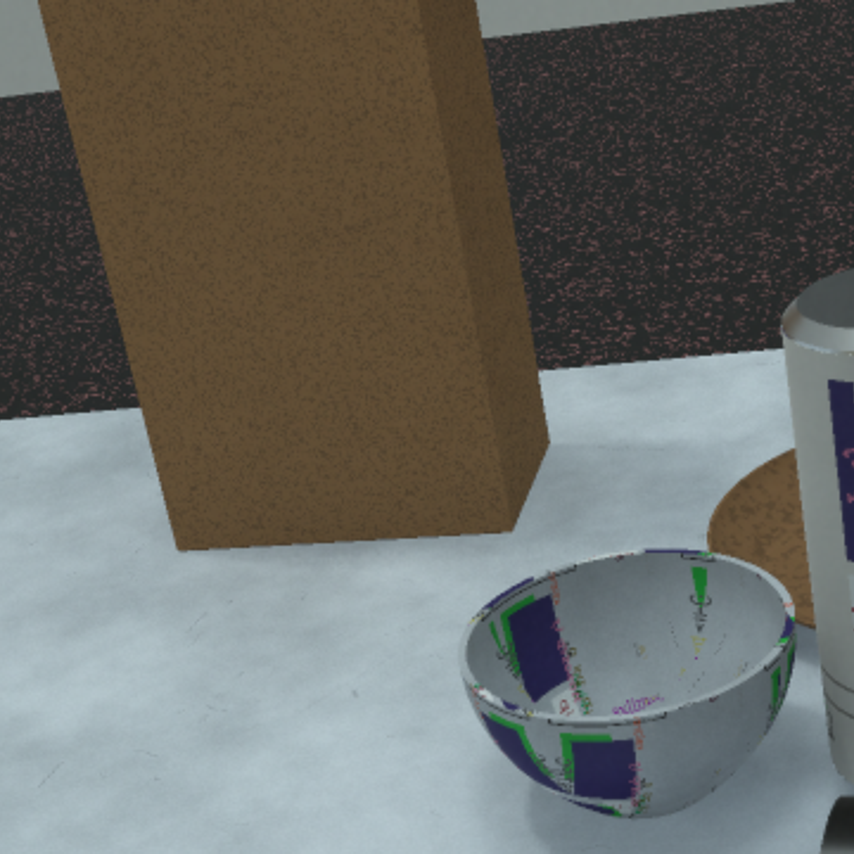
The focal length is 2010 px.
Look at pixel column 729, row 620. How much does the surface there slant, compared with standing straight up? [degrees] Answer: 20
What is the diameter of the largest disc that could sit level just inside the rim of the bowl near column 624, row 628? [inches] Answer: 3
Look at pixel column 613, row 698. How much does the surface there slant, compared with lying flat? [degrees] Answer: 49
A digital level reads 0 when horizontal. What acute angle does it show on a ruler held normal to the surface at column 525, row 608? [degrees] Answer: 7
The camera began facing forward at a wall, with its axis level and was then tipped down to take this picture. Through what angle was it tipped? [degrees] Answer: 22
